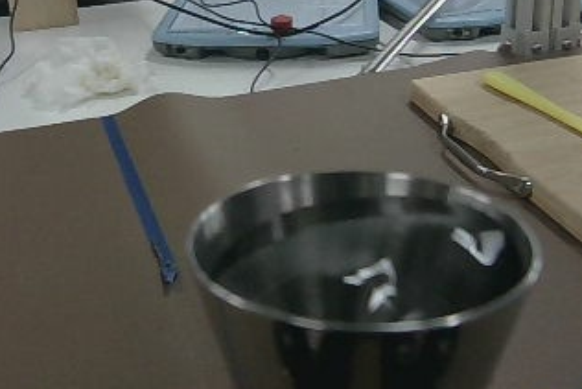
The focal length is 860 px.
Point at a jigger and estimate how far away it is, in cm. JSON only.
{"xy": [365, 292], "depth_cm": 19.9}
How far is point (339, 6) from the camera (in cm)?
119.9
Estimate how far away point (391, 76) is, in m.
0.741
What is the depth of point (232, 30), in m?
1.105
